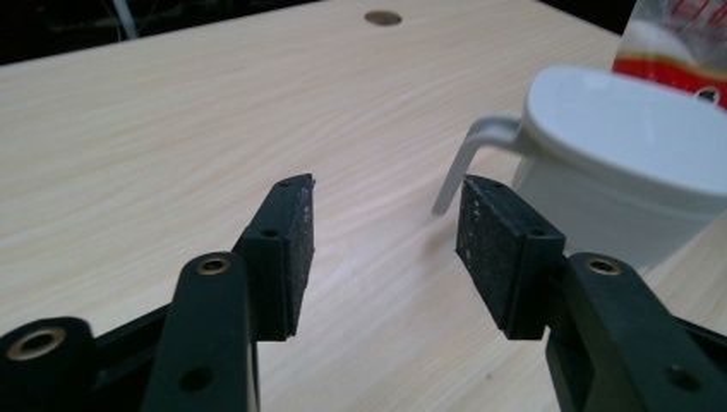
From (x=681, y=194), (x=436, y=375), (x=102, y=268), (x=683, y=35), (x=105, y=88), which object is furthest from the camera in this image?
(x=105, y=88)

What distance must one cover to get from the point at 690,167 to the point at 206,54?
41.4 centimetres

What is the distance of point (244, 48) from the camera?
16.04 inches

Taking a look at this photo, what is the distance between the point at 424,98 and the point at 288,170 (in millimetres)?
161

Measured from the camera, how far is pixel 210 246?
0.237 meters

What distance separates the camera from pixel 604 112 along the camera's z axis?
0.160m

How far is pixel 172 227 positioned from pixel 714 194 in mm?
275

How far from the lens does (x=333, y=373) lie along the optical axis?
191mm

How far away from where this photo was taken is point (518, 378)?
19.5 centimetres

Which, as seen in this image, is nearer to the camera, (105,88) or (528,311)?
(528,311)

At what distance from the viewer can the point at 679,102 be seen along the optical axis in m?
0.169

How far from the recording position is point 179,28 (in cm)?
165.0

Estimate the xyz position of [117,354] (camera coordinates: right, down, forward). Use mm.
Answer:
(-44, 27, 66)

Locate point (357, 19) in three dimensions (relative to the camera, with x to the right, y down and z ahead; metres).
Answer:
(-0.008, -0.239, 0.475)

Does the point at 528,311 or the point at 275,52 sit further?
the point at 275,52

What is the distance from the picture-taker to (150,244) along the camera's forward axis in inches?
9.24

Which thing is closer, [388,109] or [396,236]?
[396,236]

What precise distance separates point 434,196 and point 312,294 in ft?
0.385

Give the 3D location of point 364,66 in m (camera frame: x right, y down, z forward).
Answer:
(0.001, -0.150, 0.398)

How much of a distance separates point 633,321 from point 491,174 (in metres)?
0.251

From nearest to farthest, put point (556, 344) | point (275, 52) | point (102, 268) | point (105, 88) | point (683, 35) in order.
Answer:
point (556, 344) → point (102, 268) → point (683, 35) → point (105, 88) → point (275, 52)

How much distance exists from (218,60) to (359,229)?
259 millimetres

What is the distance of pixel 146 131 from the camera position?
0.305 m
